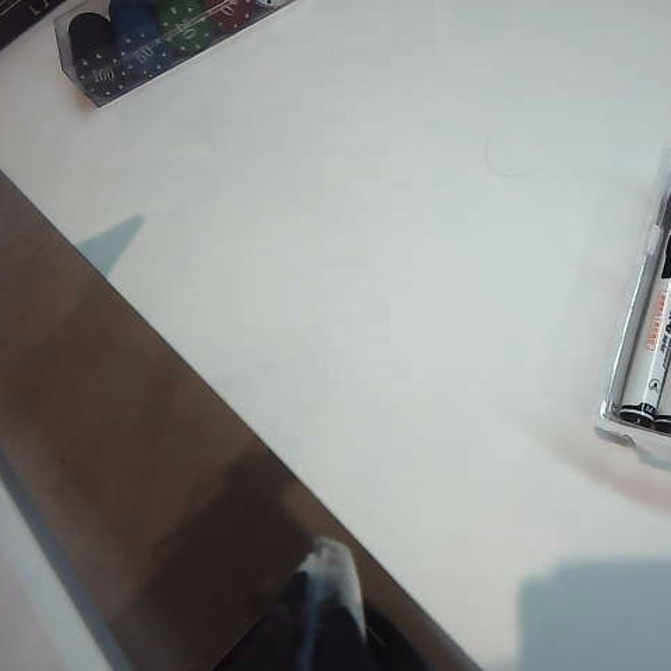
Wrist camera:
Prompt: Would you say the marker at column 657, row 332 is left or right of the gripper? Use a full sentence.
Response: To reach the marker at column 657, row 332, the hand has to go right.

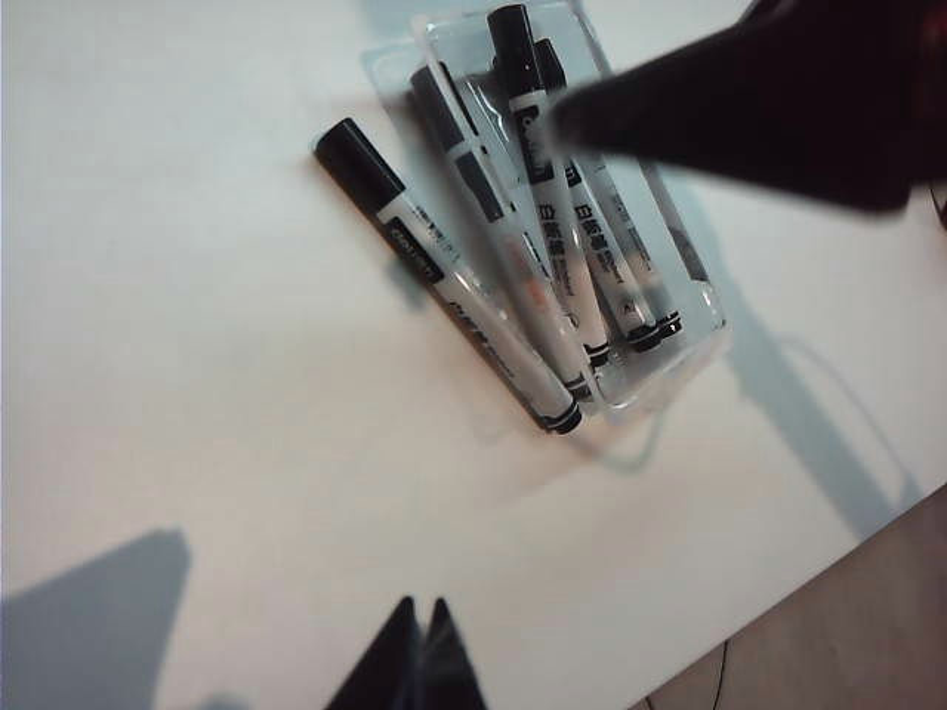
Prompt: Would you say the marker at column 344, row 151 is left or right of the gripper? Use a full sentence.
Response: To reach the marker at column 344, row 151, the hand has to go left.

